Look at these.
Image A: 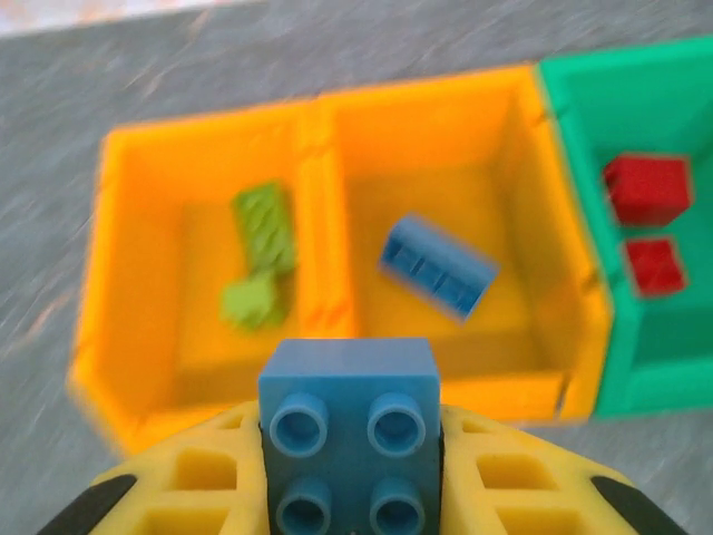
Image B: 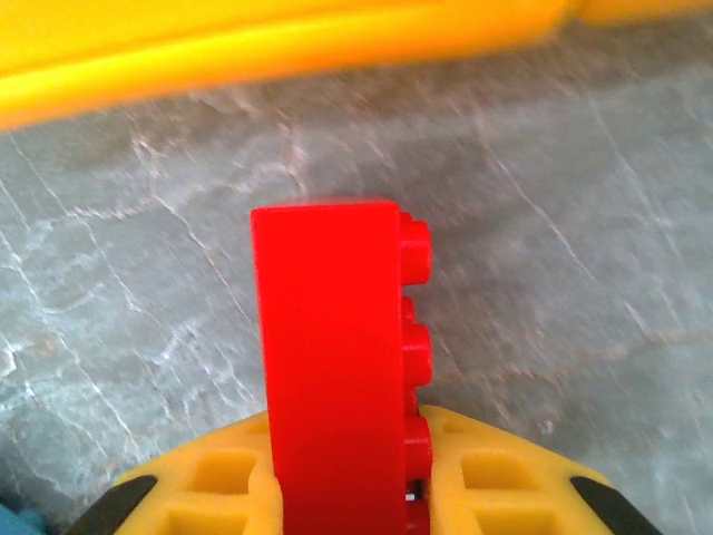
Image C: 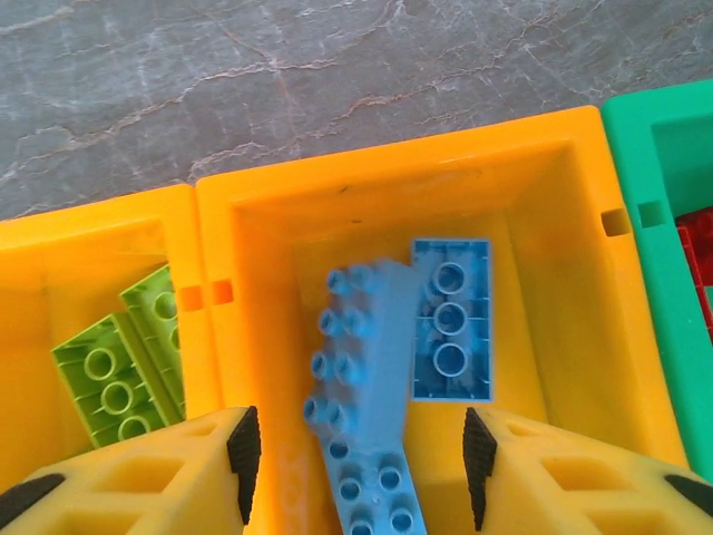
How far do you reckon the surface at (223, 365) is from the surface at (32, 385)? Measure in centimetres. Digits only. 12.9
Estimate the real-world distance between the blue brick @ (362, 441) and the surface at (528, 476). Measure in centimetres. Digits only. 9.8
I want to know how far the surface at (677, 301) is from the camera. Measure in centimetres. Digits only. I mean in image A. 25.4
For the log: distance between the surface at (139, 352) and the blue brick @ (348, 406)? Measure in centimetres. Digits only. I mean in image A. 20.3
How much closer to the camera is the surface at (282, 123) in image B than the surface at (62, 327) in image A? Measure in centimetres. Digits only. 20.6
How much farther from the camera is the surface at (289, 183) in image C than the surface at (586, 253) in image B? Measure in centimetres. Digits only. 4.1
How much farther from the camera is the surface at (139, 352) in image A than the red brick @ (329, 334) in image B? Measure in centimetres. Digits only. 17.4
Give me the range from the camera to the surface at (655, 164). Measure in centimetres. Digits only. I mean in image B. 8.1
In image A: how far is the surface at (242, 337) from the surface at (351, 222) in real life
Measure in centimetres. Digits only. 10.3
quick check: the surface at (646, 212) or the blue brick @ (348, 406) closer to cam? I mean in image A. blue brick @ (348, 406)
